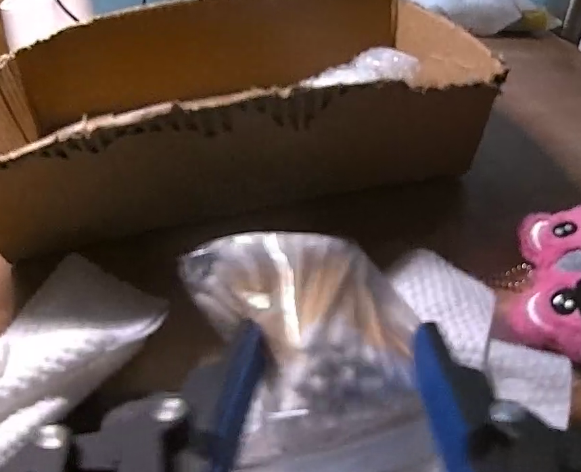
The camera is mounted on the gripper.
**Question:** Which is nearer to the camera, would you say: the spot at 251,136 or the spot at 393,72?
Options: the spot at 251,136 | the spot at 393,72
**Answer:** the spot at 251,136

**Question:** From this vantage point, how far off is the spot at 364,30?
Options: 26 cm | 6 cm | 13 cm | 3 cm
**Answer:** 26 cm

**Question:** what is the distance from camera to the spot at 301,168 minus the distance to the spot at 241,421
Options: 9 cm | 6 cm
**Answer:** 9 cm

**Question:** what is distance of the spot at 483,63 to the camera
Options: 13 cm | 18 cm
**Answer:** 18 cm

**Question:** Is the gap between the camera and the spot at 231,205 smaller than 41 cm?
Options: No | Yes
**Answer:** Yes

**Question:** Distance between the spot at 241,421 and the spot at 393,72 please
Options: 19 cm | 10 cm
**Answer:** 19 cm

